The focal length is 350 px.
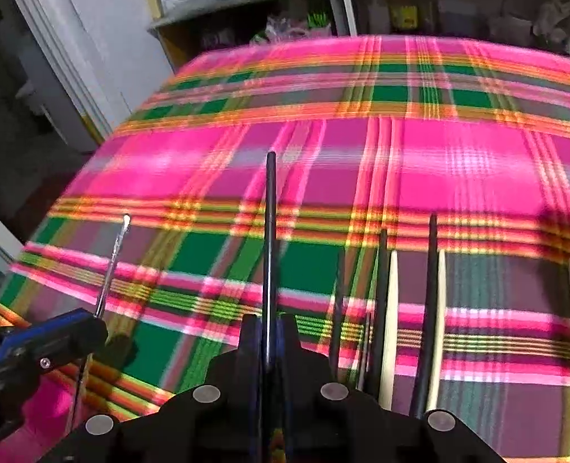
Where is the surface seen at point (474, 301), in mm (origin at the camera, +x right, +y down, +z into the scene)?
(102, 36, 162)

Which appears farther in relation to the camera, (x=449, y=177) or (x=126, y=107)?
(x=126, y=107)

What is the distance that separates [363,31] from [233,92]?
109.8cm

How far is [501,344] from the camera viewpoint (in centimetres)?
14.2

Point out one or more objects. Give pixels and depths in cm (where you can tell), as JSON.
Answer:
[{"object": "tablecloth", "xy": [462, 155], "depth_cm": 23.1}, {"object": "silver utensil", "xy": [112, 267]}, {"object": "black stick", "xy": [269, 234]}]

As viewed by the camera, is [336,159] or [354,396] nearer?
[354,396]

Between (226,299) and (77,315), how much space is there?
8.8cm

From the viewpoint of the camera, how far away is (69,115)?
154.7cm

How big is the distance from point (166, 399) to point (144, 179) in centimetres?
21.1

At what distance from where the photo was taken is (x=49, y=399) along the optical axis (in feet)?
0.58

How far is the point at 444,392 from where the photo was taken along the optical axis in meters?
0.14

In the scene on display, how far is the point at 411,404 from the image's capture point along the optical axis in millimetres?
138

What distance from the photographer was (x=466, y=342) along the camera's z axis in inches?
5.90

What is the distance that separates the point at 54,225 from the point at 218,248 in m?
0.21

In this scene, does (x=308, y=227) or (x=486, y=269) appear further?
(x=308, y=227)

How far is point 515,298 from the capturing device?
15.5cm

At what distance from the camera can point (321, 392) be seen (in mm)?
78

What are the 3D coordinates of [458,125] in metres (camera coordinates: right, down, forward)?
(0.146, -0.088, 0.254)
